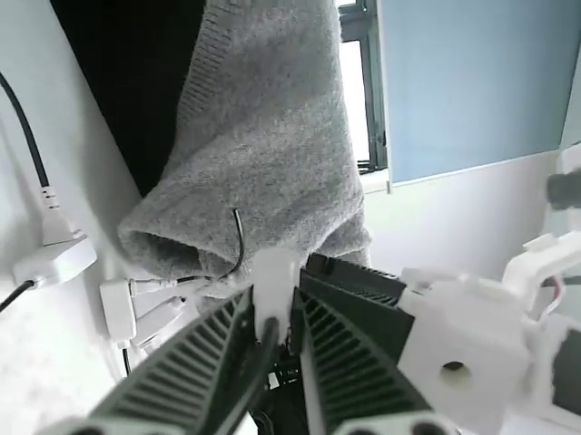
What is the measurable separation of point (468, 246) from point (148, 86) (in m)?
2.095

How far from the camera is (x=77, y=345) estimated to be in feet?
0.871

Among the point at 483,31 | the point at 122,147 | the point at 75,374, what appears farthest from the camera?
the point at 483,31

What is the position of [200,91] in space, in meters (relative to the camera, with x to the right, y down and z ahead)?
(-0.068, -0.100, 0.344)

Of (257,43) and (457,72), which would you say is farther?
(457,72)

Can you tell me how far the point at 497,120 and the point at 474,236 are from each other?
2.067ft

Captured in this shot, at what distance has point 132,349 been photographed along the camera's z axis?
32.7 centimetres

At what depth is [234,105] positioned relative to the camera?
0.335 metres

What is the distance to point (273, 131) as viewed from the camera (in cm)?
32.6

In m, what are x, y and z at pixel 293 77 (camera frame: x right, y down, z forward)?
(0.009, -0.106, 0.324)

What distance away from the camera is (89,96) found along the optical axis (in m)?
0.342

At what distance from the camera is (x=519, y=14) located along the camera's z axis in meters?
1.502

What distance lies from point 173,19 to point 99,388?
277mm

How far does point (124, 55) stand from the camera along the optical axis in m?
0.337

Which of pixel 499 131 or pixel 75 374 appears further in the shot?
pixel 499 131

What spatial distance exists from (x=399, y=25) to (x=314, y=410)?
5.397 feet

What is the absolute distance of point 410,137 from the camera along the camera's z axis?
5.740ft
